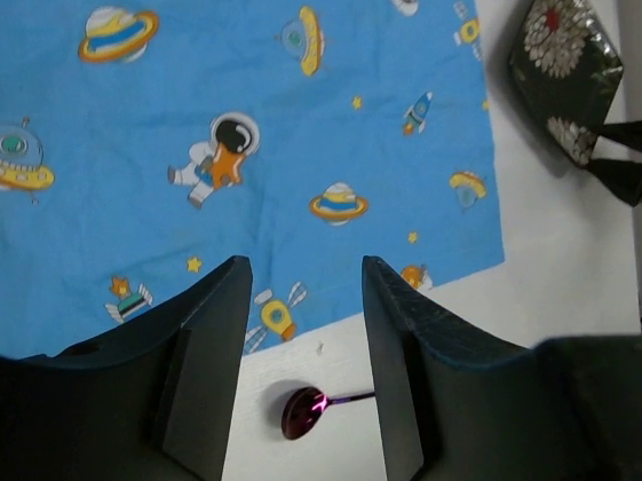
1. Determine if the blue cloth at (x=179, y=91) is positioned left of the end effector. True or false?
true
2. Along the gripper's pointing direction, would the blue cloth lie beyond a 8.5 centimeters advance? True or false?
true
